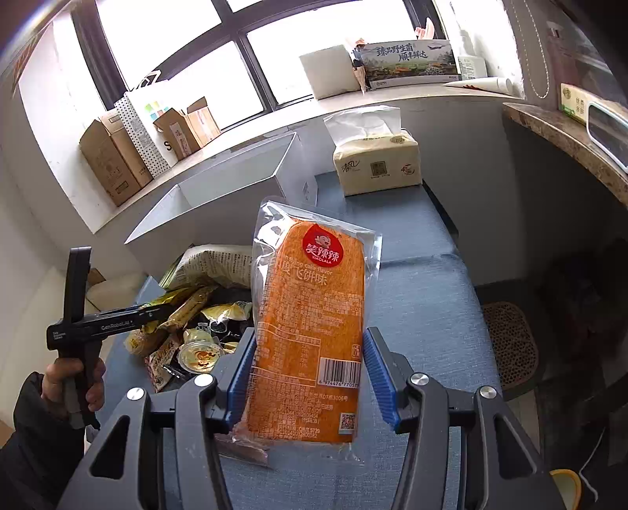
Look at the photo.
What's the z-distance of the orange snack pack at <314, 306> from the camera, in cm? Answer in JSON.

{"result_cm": 11.7}

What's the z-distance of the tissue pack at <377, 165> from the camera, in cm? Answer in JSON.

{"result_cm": 33.4}

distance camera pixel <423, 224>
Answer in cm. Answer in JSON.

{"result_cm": 28.3}

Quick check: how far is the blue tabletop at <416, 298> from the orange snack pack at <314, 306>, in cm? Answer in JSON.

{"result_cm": 14.3}

